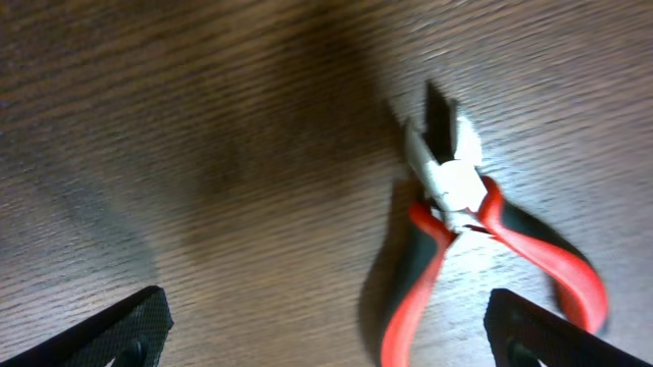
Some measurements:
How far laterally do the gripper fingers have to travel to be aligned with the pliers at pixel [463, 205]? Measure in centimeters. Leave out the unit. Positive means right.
3.8
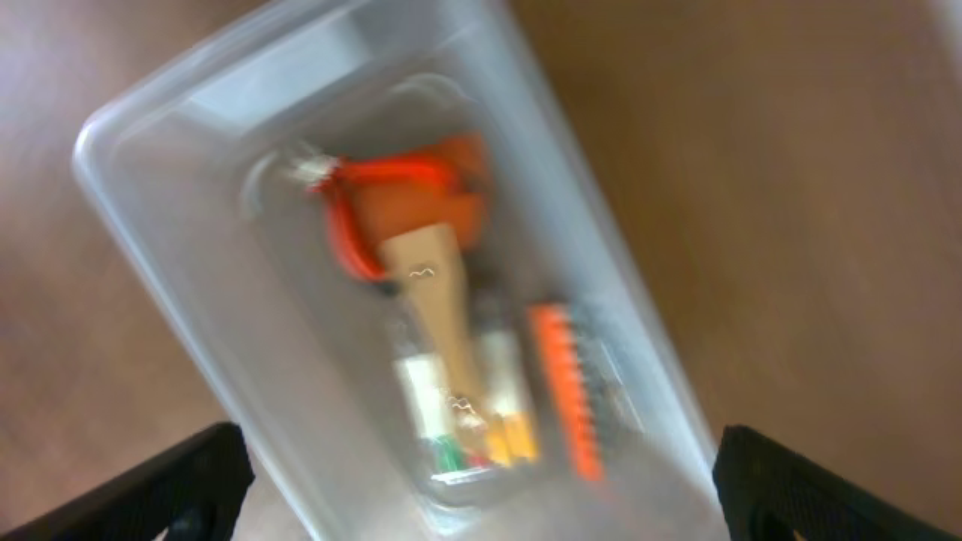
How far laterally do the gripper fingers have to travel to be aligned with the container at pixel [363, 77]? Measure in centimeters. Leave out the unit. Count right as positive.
-7.3
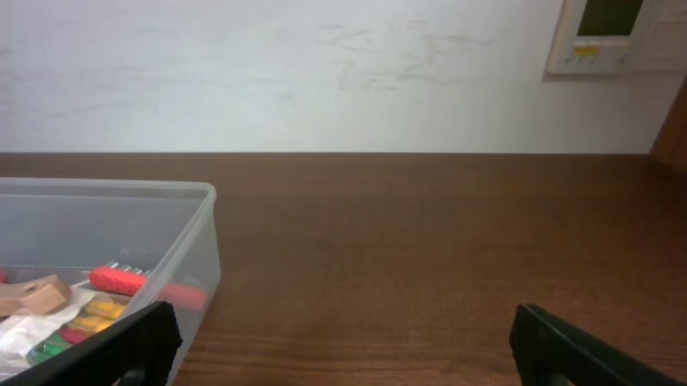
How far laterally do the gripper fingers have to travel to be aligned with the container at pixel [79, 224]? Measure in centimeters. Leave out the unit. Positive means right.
-25.0
